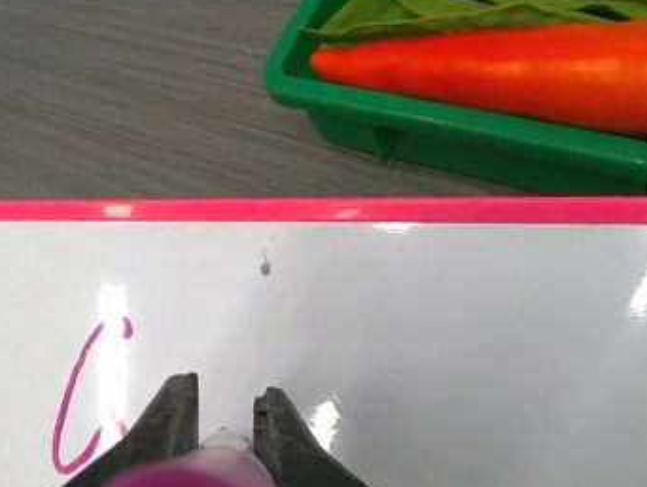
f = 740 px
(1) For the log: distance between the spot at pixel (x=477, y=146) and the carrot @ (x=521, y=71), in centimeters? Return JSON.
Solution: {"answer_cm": 4.5}
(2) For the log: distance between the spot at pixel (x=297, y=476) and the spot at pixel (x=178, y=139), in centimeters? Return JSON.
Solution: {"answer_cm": 39.1}
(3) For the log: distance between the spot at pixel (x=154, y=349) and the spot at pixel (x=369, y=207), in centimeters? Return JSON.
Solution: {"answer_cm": 7.0}
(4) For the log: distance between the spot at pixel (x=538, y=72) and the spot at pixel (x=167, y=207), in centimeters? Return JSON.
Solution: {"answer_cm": 18.3}
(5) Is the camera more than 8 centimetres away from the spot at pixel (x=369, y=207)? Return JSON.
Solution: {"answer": true}
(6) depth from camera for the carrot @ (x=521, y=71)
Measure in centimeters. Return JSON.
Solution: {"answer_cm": 31.7}
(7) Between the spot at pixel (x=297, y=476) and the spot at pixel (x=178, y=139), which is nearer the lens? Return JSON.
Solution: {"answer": "spot at pixel (x=297, y=476)"}
